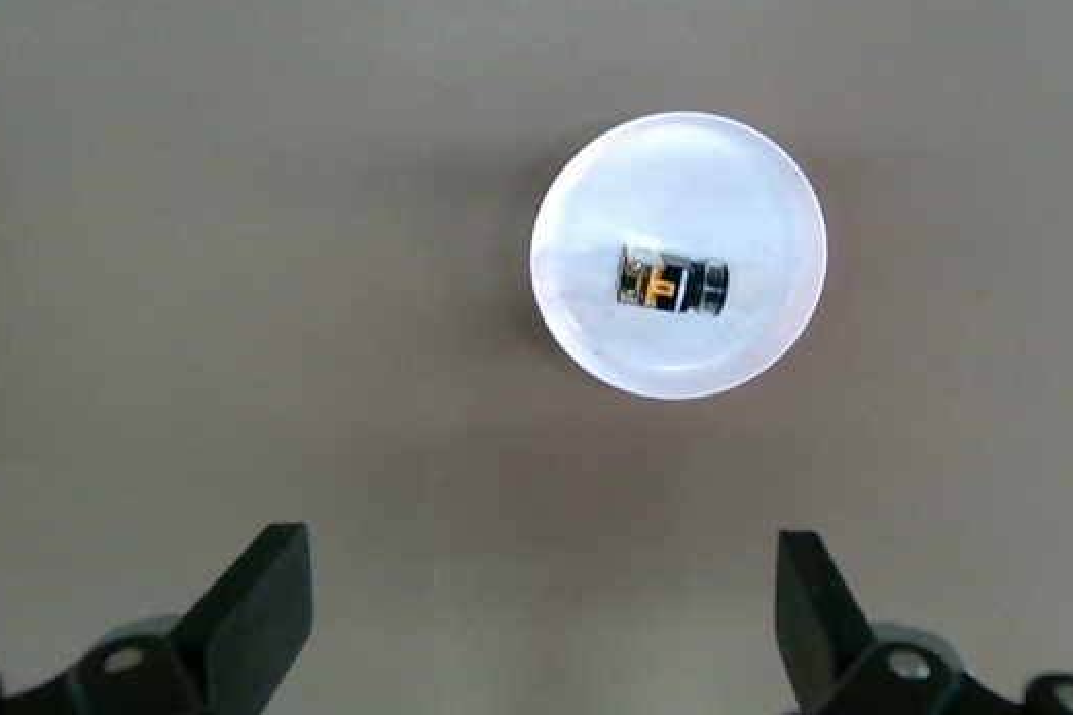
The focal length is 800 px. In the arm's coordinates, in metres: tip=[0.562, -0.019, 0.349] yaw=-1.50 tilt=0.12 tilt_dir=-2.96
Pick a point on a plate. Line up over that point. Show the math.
Plate: at (691, 190)
Spot straight below the gripper: (572, 223)
Gap right in the image: about 0.075 m
Gap up in the image: about 0.020 m
Image right, in the arm's axes = (cos(yaw), sin(yaw)) = (cos(-1.50), sin(-1.50)) = (0.071, -0.997)
Image up, in the arm's axes = (-sin(yaw), cos(yaw)) = (0.997, 0.071)
Move = gap right * image right + gap up * image up = 0.075 * (0.071, -0.997) + 0.020 * (0.997, 0.071) = (0.025, -0.073) m
Target = tip + move = (0.562, -0.019) + (0.025, -0.073) = (0.587, -0.092) m
Distance to move = sqrt(0.025^2 + (-0.073)^2) = 0.077 m
Lined up before the move (within 0.02 m)? 0.077 >= 0.02, so no
